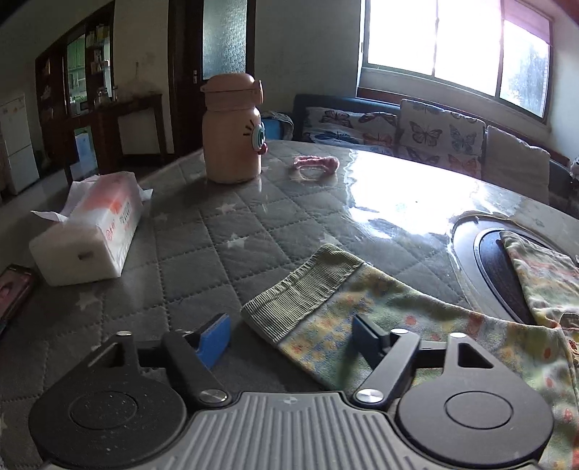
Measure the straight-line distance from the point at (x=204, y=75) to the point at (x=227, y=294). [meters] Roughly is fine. Roughly 2.70 m in a straight line.
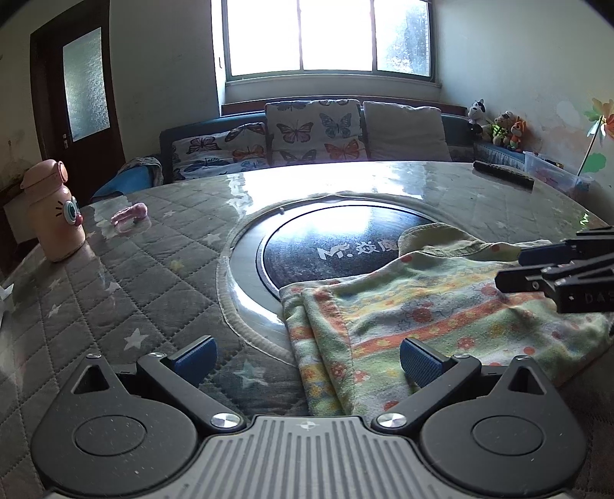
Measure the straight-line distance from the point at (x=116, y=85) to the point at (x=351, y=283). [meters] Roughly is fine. Roughly 2.24 m in a straight line.
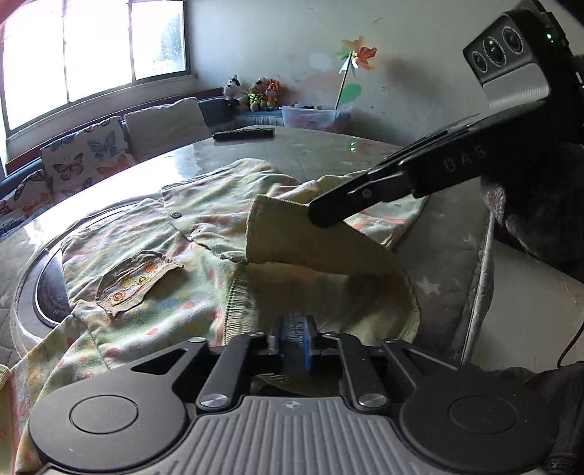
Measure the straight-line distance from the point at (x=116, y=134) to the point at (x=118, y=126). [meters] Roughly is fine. Roughly 0.05 m in a straight line.
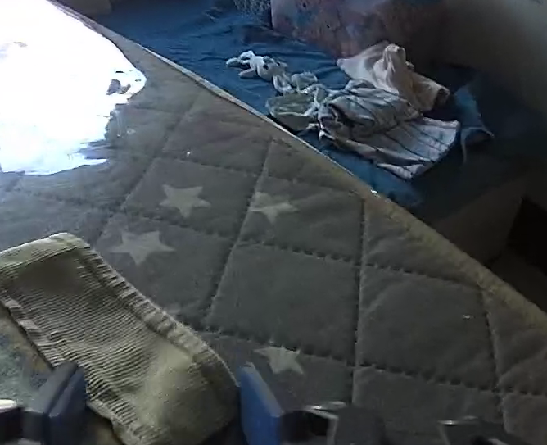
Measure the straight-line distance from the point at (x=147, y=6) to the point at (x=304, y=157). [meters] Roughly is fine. Roughly 1.62 m in a straight line.
